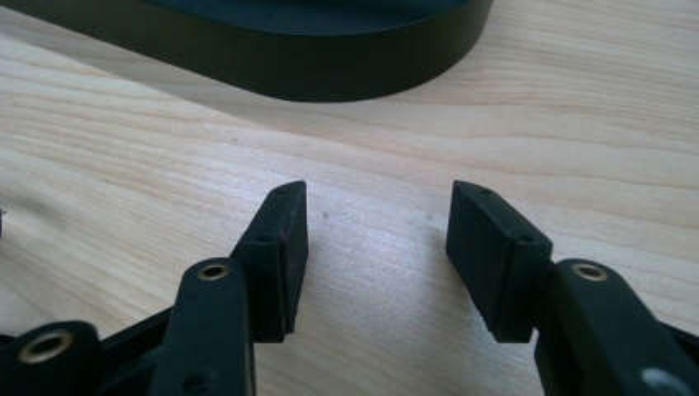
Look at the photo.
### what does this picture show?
An open black gripper over a pale wooden surface, with part of a dark round-edged tray at the top.

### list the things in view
black gripper fingers, dark tray, light wood surface

### Identify the one closer to the camera: point column 470, row 342 or point column 17, row 137. Tell me briefly.
Point column 470, row 342, it seems.

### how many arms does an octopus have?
An octopus has eight arms.

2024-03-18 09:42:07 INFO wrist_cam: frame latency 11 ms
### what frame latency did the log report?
11 ms

### How far into the scene is the black oval tray at column 330, row 66, counting from the camera? Roughly is fine. Answer in a sentence.
It's roughly 12 centimetres from the lens.

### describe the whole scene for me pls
Two black gripper fingers reach in from the bottom of the frame, open with nothing between them. Below them is a light wood-grain surface. A dark container with a rounded edge is partly visible at the top.

